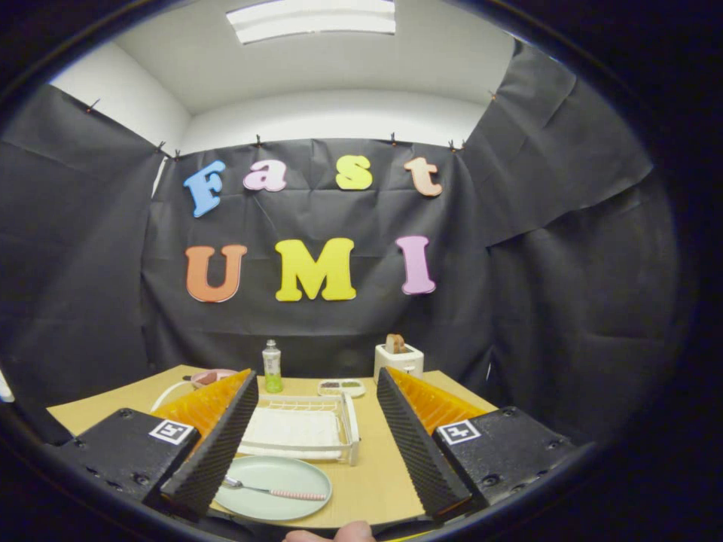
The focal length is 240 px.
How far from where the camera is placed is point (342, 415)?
1.577ft

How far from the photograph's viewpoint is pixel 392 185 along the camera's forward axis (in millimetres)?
1132

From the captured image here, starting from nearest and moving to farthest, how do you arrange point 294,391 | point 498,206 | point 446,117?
1. point 294,391
2. point 498,206
3. point 446,117

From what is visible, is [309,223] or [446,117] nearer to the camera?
[309,223]

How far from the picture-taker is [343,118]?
1.27 metres

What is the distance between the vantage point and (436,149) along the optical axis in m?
1.22

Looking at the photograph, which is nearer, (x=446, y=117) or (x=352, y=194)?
(x=352, y=194)

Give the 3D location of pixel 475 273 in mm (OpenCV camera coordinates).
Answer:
(562, 10, 1094)

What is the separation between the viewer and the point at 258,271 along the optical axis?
0.97 metres

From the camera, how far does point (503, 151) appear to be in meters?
0.84

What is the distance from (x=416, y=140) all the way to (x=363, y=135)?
323 millimetres

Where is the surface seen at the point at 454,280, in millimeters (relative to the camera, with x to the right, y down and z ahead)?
(448, 48, 1103)

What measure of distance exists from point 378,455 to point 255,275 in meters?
0.90

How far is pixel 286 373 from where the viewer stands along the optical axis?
0.91 metres

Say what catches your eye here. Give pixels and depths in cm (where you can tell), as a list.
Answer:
- small divided tray (342, 388)
- light wooden table (382, 482)
- pinkish dish (209, 376): 66.2 cm
- pink-and-white patterned handle (303, 495)
- white wire dish rack (303, 431)
- black cloth wall (59, 263)

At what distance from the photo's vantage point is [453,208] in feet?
3.76

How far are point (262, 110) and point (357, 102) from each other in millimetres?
696

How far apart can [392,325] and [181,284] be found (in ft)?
3.24
